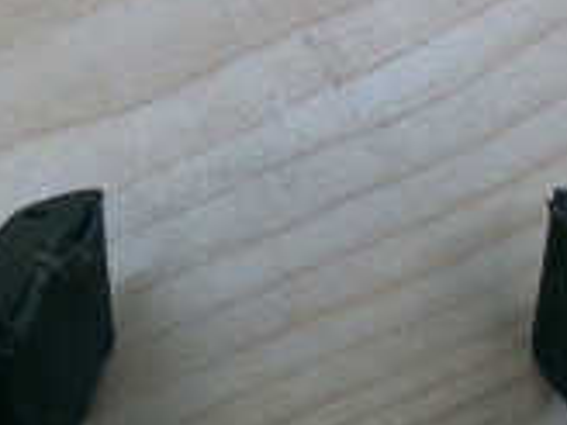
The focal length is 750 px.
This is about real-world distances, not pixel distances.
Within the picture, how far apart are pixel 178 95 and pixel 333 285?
39 millimetres

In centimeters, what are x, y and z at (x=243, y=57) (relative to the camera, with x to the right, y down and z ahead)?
(-0.6, -2.5, 12.1)

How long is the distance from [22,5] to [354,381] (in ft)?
0.262

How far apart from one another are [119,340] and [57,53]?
4.8 cm

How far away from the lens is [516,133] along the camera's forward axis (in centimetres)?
11.8

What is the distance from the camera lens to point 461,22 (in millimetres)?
126

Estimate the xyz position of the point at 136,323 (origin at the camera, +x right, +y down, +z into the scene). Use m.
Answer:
(-0.021, 0.016, 0.105)

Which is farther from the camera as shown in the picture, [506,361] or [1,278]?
[506,361]

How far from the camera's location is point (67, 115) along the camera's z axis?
0.116 m

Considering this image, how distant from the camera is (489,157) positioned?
0.382 feet

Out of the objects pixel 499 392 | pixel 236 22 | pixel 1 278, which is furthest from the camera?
pixel 236 22

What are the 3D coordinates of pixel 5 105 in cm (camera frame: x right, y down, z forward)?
(-4.3, -1.6, 11.7)

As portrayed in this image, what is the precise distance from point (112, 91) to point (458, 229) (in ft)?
0.187

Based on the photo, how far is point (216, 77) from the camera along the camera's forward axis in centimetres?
12.0

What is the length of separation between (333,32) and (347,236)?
3.5 cm

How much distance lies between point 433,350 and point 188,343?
0.113 ft

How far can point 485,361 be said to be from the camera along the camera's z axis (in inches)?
4.12

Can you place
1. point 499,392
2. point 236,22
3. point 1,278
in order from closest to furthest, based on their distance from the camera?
point 1,278, point 499,392, point 236,22

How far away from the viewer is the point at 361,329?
10.6 centimetres

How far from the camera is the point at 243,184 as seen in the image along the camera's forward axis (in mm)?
113

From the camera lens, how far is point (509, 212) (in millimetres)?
113

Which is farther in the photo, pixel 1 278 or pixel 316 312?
pixel 316 312
